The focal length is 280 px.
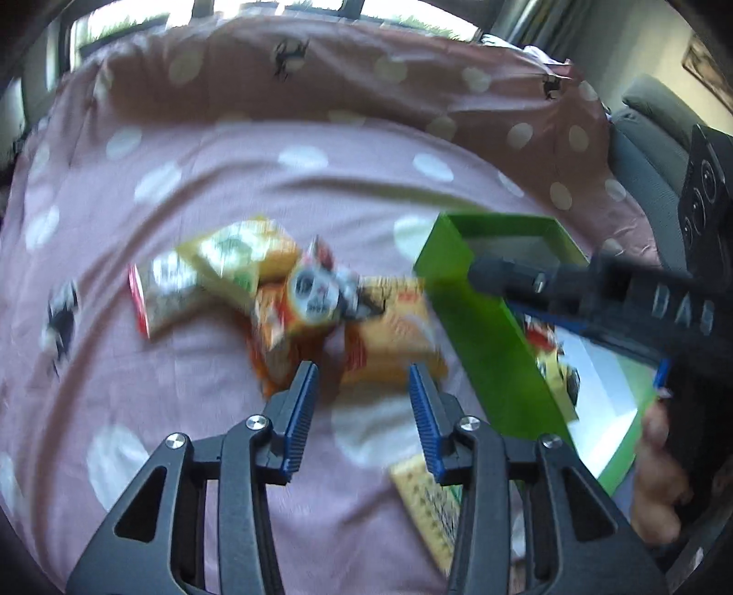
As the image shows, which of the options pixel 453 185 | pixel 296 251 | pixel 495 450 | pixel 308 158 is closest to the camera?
pixel 495 450

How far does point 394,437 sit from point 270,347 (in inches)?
4.03

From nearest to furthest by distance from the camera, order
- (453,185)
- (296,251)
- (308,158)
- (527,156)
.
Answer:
(296,251) < (308,158) < (453,185) < (527,156)

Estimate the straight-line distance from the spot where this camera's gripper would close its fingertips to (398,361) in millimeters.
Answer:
61

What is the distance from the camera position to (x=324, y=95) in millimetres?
403

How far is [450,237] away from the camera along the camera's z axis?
21.4 centimetres

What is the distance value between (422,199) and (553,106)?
0.505 m

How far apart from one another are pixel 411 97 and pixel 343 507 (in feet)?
1.996

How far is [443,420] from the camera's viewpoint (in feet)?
0.261

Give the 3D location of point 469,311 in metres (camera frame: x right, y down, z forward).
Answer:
(0.080, 0.009, 0.209)

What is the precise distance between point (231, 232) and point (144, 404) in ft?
0.493

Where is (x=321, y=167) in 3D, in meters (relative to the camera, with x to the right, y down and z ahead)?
(-0.057, -0.168, 0.326)

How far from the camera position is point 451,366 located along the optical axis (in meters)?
0.221

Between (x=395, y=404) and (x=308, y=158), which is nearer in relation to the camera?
(x=395, y=404)

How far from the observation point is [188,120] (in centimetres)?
33.0

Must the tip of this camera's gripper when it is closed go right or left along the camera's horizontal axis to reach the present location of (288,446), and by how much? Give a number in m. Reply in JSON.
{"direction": "left", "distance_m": 0.021}

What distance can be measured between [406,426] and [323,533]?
95 millimetres

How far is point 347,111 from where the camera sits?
43.1 centimetres

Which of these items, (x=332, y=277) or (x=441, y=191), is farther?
(x=441, y=191)

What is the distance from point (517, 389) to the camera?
168 millimetres

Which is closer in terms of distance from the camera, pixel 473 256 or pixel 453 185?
pixel 473 256

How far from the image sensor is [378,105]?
432 mm

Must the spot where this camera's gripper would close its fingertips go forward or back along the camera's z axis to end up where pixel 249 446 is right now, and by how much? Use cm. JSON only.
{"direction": "back", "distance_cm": 6.8}

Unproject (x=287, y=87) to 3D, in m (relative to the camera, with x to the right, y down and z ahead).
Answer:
(-0.140, -0.374, 0.377)

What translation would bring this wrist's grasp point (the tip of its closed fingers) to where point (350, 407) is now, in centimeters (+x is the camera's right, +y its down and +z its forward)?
(-1.1, 3.9, 5.2)

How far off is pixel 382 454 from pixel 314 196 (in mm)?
260

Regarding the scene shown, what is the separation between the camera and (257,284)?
18.6cm
